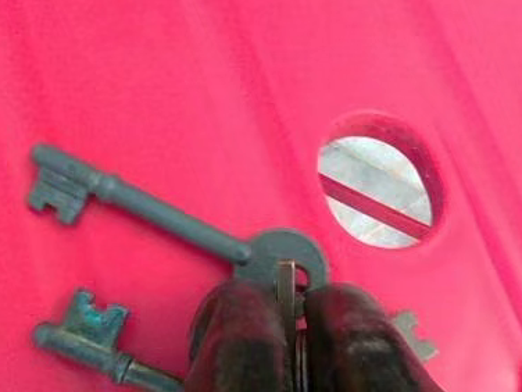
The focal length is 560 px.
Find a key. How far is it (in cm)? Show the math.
Position in the image: (65, 184)
Opposite edges: (37, 178), (326, 277)
Size in pixels = sqrt((326 - 37)**2 + (277 - 178)**2) = 305 px
Physical size ~ 6.3 cm
Distance = focal length * physical size / size in pixels = 560 * 6.3 / 305 = 11.6 cm
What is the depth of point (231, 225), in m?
0.123
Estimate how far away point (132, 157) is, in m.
0.122
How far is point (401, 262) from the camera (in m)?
0.131
